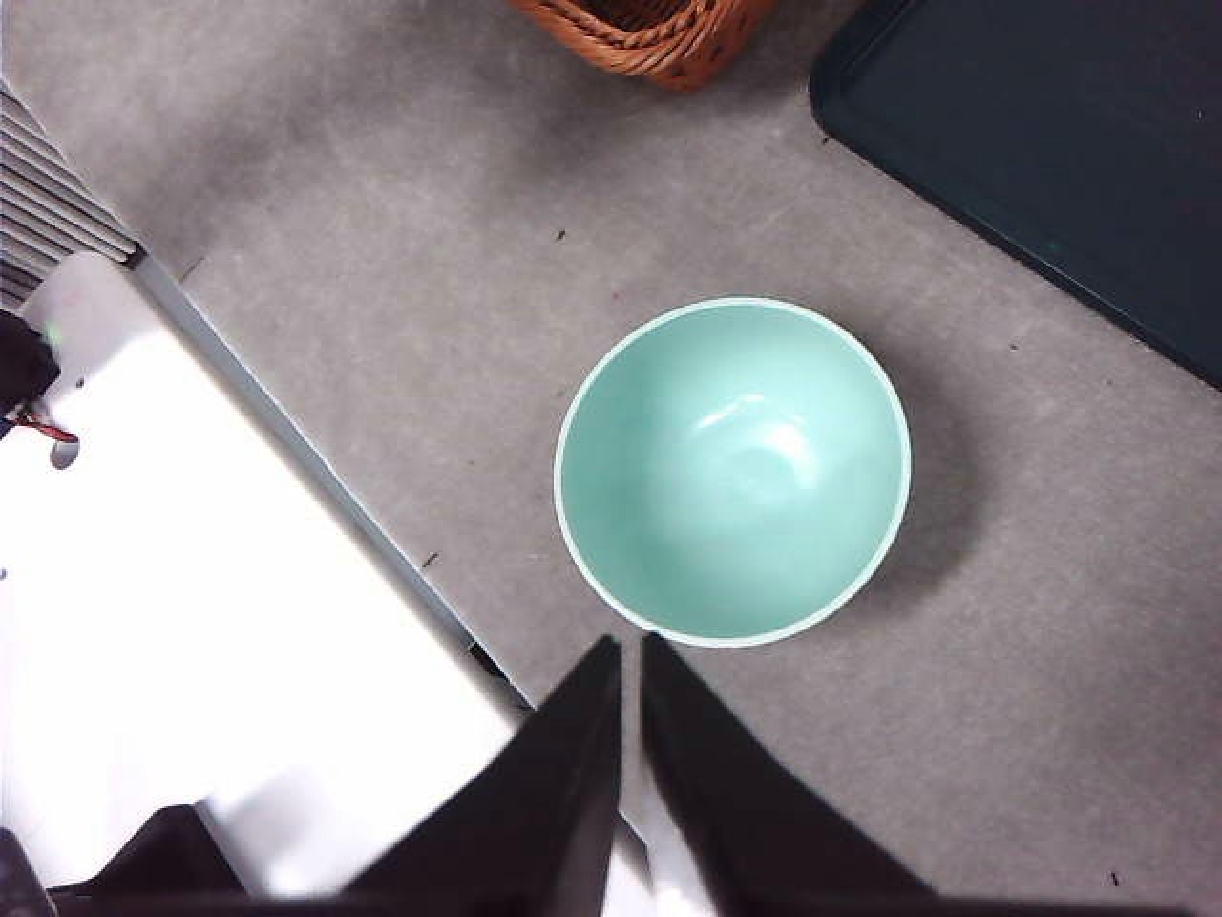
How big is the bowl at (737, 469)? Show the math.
Real size ≈ 12.2 cm
Edges: (554, 472), (911, 472)
Size in pixels = 911 − 554 = 357 px
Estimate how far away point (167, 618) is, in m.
0.40
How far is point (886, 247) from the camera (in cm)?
34.6
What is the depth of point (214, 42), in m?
0.50
